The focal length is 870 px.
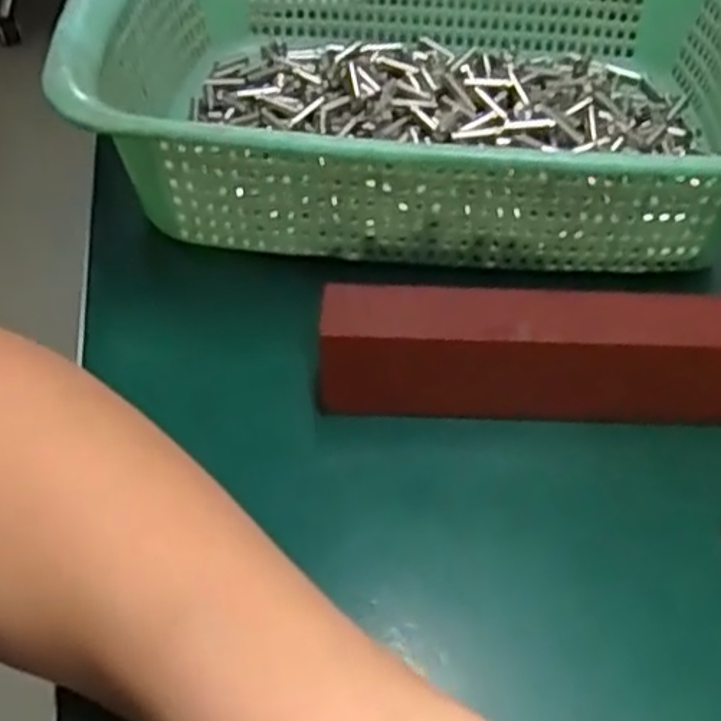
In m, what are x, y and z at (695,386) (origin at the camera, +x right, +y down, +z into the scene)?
(0.115, 0.009, 0.291)

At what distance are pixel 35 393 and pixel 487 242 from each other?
175 millimetres

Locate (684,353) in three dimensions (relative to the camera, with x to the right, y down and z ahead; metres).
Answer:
(0.106, -0.002, 0.278)

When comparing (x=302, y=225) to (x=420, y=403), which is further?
(x=302, y=225)

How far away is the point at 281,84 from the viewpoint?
0.424 meters

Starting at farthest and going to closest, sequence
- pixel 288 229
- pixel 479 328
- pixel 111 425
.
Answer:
1. pixel 288 229
2. pixel 479 328
3. pixel 111 425

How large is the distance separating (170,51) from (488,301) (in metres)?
0.236

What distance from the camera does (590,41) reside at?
0.459 metres

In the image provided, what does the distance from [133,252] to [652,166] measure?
24.3 centimetres

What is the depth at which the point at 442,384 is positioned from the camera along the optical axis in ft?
0.959

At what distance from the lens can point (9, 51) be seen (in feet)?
7.248

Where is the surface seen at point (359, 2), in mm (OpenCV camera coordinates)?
(0, -192, 469)

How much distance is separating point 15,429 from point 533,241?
0.197 meters

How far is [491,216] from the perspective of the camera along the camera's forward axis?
1.065ft

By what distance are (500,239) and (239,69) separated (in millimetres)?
189

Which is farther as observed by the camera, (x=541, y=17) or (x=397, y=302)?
(x=541, y=17)

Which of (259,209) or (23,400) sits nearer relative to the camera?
(23,400)

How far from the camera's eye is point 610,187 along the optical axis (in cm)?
30.8

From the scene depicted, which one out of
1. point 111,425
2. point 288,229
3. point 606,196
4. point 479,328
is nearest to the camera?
point 111,425

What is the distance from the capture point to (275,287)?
365 mm

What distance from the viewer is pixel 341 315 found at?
0.929ft

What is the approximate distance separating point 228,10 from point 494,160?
0.755 feet

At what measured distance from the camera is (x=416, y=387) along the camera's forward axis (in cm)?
29.4
